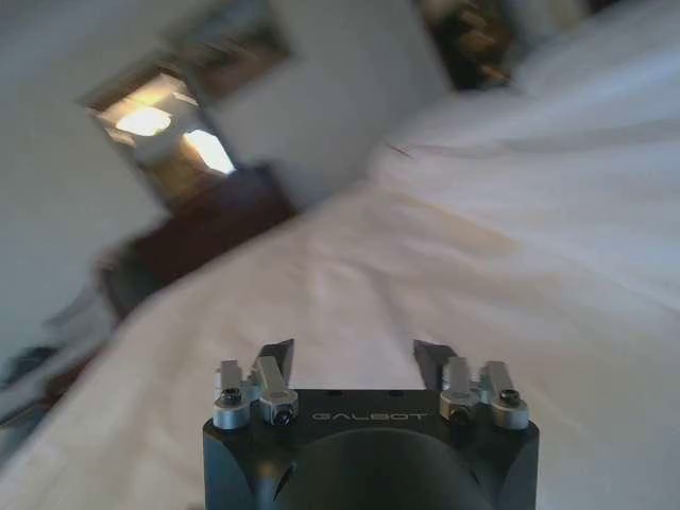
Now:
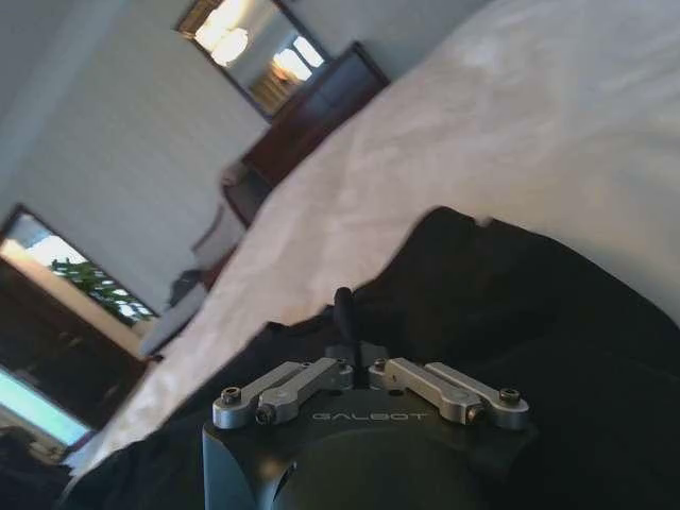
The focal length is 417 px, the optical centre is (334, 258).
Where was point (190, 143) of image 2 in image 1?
[74, 213]
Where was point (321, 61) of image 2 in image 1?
[229, 165]
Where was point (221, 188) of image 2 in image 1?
[97, 271]
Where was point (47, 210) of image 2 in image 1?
out of view
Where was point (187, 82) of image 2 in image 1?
[86, 154]
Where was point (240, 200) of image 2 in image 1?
[115, 285]
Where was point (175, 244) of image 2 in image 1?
[28, 315]
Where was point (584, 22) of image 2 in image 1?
[368, 332]
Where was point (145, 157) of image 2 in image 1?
[15, 216]
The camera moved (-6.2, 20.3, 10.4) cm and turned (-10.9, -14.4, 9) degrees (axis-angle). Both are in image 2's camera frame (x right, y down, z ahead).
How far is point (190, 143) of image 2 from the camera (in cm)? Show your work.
Match in image 1: (74, 213)
Lens distortion: small
Corrected for the turn = (74, 213) rotated by (10.9, 14.4, -9) degrees = (188, 171)
Parallax in y = 171 - 143 = 28 px
Pixels from centre = 171 - 258 = -87 px
Depth = (focal length * move down - pixels from centre * move ahead) / parallax = (417 * 20.3 - (-87) * 10.4) / 28 = (8465.1 - (-904.8)) / 28 = 9369.9 / 28 = 334.6 cm
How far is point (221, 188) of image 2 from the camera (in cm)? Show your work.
Match in image 1: (97, 271)
Lens distortion: small
Corrected for the turn = (97, 271) rotated by (10.9, 14.4, -9) degrees = (218, 220)
Parallax in y = 220 - 188 = 32 px
Pixels from centre = 220 - 258 = -38 px
Depth = (focal length * move down - pixels from centre * move ahead) / parallax = (417 * 20.3 - (-38) * 10.4) / 32 = (8465.1 - (-395.2)) / 32 = 8860.3 / 32 = 276.9 cm
